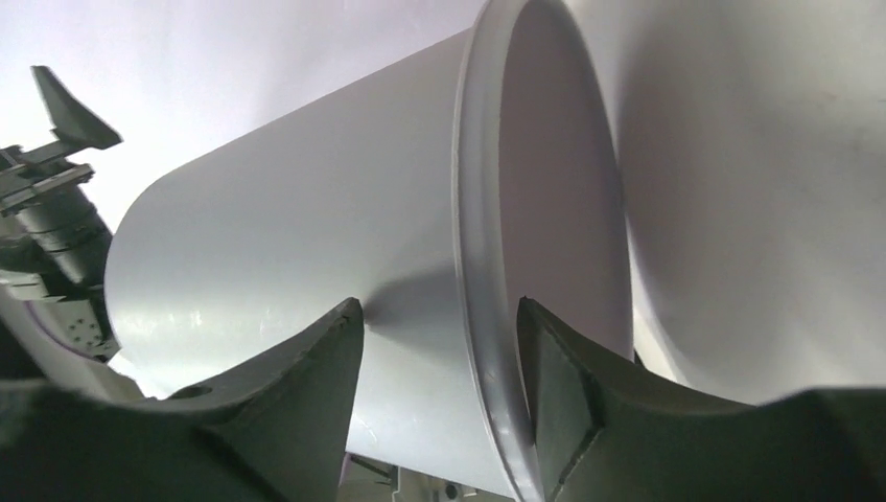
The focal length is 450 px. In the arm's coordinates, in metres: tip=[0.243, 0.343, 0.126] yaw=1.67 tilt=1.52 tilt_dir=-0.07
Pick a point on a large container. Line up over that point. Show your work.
Large container: pixel (419, 198)
Spot straight below the gripper: (442, 305)
Gap right in the picture ≈ -0.038 m
Gap up in the picture ≈ -0.007 m, ignoring height (the point only appears above the landing spot because of the viewpoint)
Picture right, in the arm's axes = (cos(yaw), sin(yaw)) = (cos(1.67), sin(1.67)) = (-0.099, 0.995)
Picture up, in the arm's axes = (-sin(yaw), cos(yaw)) = (-0.995, -0.099)
Move = gap right * picture right + gap up * picture up = -0.038 * (-0.099, 0.995) + (-0.007) * (-0.995, -0.099) = (0.011, -0.037) m
Goal = tip + move = (0.243, 0.343) + (0.011, -0.037) = (0.254, 0.306) m
Distance to move = sqrt(0.011^2 + (-0.037)^2) = 0.039 m
Lined up to begin with (within 0.02 m)? 0.039 >= 0.02, so no
